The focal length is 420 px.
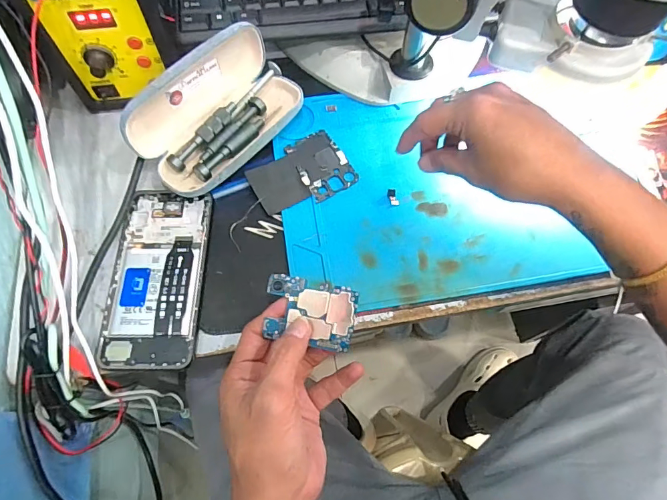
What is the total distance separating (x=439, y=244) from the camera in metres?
0.38

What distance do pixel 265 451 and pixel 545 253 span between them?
0.28 metres

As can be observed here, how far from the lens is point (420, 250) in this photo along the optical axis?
1.231 ft

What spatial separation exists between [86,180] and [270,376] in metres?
0.28

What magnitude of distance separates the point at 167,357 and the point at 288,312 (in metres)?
0.11

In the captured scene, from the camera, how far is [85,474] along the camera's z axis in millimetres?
407

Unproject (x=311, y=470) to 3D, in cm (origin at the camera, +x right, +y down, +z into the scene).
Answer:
(-1.4, 14.7, 28.0)

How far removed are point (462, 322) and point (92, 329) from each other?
0.90 meters

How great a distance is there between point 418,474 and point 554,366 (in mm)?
247

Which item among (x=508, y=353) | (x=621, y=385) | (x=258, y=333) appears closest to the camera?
(x=258, y=333)

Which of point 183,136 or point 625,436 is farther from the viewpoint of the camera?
point 625,436

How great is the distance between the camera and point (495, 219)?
1.276 feet

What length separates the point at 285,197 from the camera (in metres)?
0.39

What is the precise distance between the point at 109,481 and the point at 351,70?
0.51 meters

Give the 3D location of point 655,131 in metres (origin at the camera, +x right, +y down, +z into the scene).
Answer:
(0.329, -0.121, 0.430)

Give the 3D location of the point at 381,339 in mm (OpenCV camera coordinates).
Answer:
(117, 215, 1012)

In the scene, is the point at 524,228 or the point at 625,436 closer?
the point at 524,228

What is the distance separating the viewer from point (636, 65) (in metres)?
0.31

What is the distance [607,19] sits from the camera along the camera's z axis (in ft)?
0.99

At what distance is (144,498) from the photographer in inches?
20.37

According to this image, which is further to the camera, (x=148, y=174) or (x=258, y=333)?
(x=148, y=174)

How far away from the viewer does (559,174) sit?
0.873 ft

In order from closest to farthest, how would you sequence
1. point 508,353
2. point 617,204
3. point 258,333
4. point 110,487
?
point 617,204
point 258,333
point 110,487
point 508,353
